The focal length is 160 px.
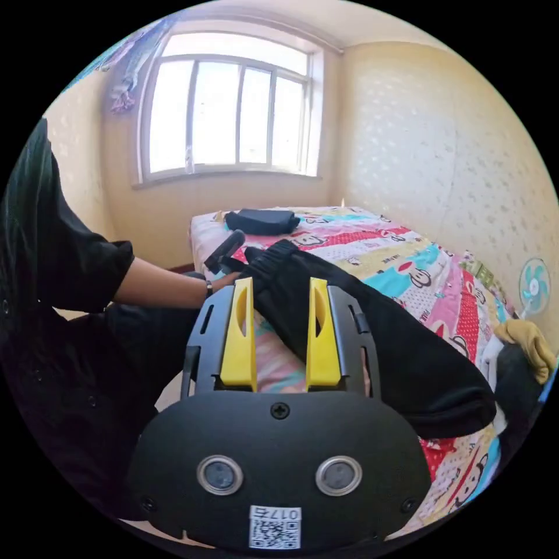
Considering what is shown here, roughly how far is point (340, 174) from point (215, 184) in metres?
1.411

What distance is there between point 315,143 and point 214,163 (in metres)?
1.122

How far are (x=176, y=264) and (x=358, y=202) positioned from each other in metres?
2.031

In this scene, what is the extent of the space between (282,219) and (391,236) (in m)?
0.748

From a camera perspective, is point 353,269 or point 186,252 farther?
point 186,252

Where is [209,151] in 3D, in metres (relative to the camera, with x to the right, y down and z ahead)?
(-0.637, -1.215, 1.105)

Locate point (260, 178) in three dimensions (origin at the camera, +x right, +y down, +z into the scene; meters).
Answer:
(-0.182, -0.999, 1.340)

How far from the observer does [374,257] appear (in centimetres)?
59.9

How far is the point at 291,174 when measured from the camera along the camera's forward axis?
1423 millimetres

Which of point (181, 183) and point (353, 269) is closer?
point (353, 269)

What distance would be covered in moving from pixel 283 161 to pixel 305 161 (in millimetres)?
279

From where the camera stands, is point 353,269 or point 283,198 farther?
point 283,198

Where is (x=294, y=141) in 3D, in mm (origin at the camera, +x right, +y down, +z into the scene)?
(165, -1634, 1437)

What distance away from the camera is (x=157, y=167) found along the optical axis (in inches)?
36.71

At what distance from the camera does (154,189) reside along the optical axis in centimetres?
95.9

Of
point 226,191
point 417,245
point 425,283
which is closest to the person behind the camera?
point 425,283

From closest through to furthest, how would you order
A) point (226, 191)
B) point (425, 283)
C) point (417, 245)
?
point (425, 283)
point (417, 245)
point (226, 191)

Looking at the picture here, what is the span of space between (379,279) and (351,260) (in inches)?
4.99

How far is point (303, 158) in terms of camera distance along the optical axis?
157.1 centimetres

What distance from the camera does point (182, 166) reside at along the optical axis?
1044 mm

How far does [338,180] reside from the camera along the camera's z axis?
5.438 feet

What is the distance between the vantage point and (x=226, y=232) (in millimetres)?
659

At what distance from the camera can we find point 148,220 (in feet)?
3.489
